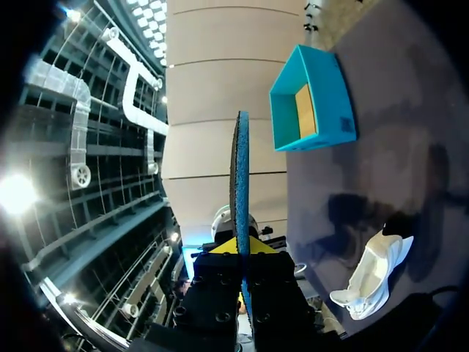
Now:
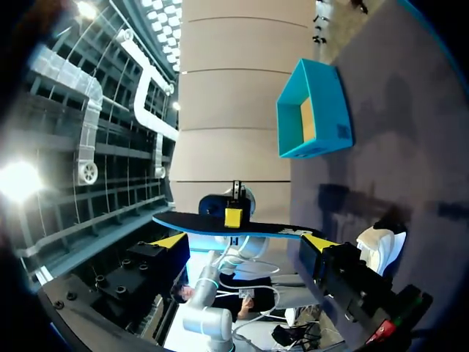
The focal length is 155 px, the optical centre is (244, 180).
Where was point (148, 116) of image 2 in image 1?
[137, 112]
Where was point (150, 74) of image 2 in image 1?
[137, 70]
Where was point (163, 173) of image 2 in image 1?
[156, 169]
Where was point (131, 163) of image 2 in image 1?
[123, 162]
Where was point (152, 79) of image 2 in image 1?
[139, 75]
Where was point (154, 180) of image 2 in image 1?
[148, 176]
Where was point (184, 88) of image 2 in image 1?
[172, 82]
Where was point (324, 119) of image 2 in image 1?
[326, 111]
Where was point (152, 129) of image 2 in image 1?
[142, 125]
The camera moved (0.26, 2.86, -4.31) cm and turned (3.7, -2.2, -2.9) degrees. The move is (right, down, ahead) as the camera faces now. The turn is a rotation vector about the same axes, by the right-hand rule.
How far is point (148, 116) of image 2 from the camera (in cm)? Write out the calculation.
In image 1: (137, 112)
Lens distortion: too large to triangulate
Estimated depth ≈ 405.8 cm
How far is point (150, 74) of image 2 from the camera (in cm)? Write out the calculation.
In image 1: (137, 70)
Lens distortion: too large to triangulate
Estimated depth ≈ 340.9 cm
